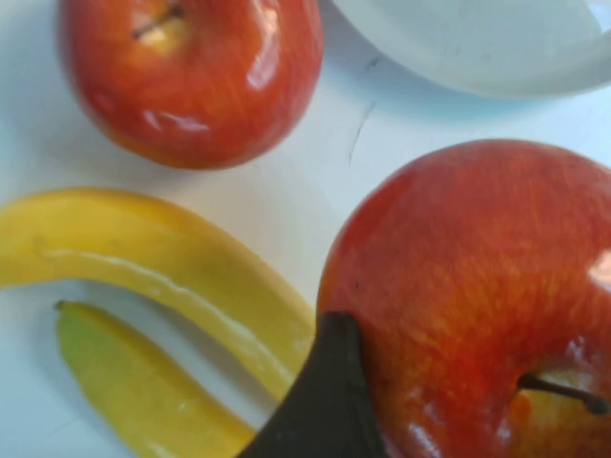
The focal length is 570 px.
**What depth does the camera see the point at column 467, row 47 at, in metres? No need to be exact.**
Estimated at 0.22 metres.

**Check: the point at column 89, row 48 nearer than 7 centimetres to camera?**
Nope.

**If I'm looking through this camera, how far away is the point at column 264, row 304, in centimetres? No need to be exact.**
It's about 22 centimetres away.

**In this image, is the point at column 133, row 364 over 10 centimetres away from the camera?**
Yep.

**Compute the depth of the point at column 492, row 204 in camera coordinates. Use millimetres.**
Depth: 99 millimetres.

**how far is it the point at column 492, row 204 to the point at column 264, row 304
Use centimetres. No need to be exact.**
roughly 13 centimetres

